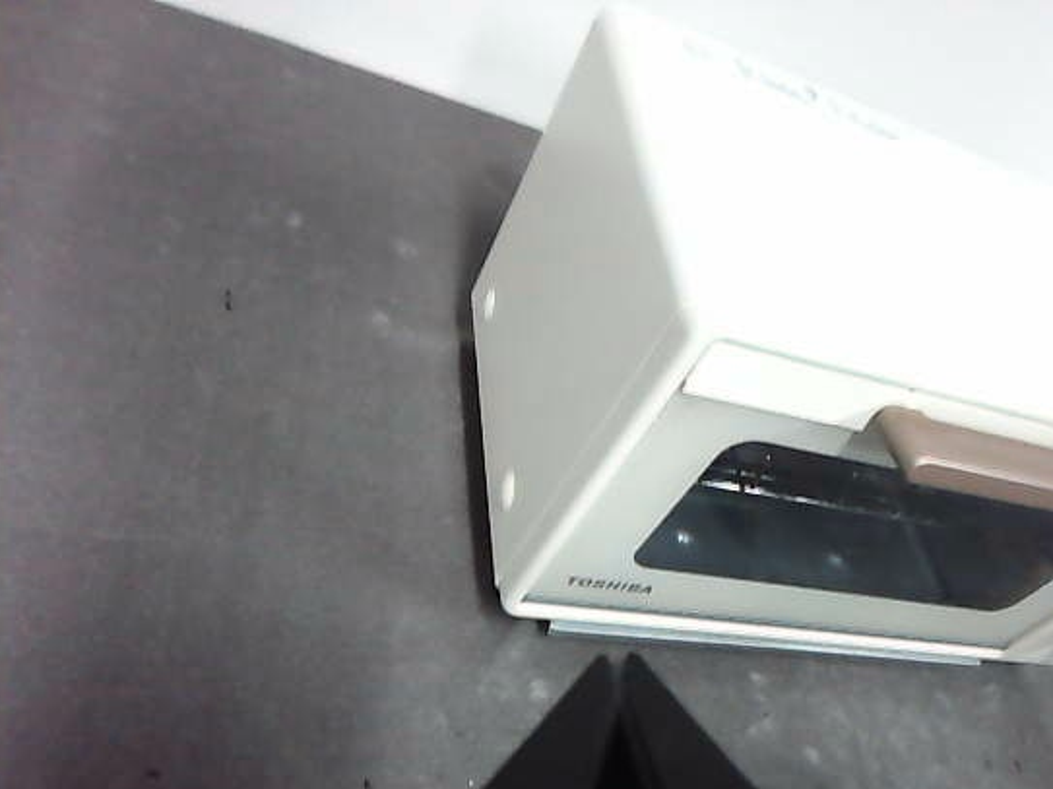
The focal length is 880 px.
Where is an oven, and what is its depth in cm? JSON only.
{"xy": [799, 311], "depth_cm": 27.9}
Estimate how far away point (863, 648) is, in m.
0.471
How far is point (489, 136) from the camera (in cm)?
67.9
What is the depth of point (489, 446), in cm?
42.2
